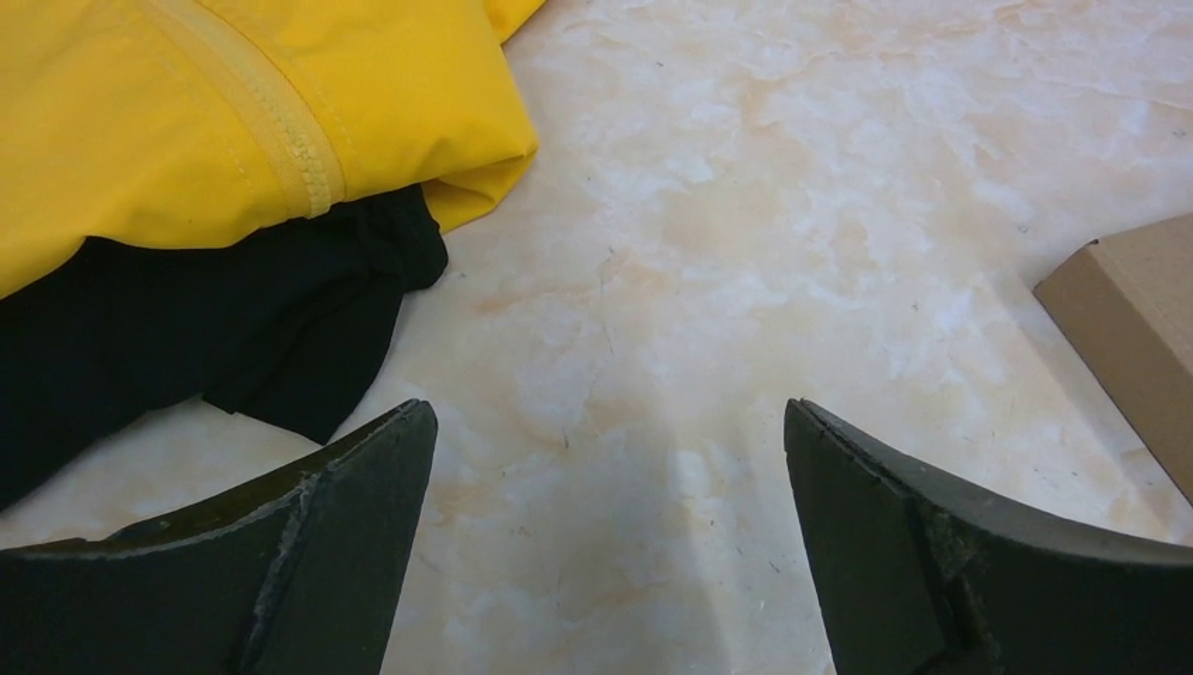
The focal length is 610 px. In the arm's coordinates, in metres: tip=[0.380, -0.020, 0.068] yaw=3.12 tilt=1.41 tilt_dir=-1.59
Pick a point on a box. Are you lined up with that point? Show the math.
Box: at (1116, 296)
Spot straight below the gripper: (611, 482)
Gap right in the image ≈ 0.165 m
Gap up in the image ≈ 0.052 m
Image right, in the arm's axes = (cos(yaw), sin(yaw)) = (cos(3.12), sin(3.12)) = (-1.000, 0.022)
Image up, in the arm's axes = (-sin(yaw), cos(yaw)) = (-0.022, -1.000)
Move = gap right × image right + gap up × image up = 0.165 × (-1.000, 0.022) + 0.052 × (-0.022, -1.000) = (-0.166, -0.048) m
Target = tip + move = (0.380, -0.020) + (-0.166, -0.048) = (0.214, -0.068) m
Distance to move = √((-0.166)² + (-0.048)²) = 0.173 m
Lined up (within 0.02 m)? 0.173 ≥ 0.02, so no
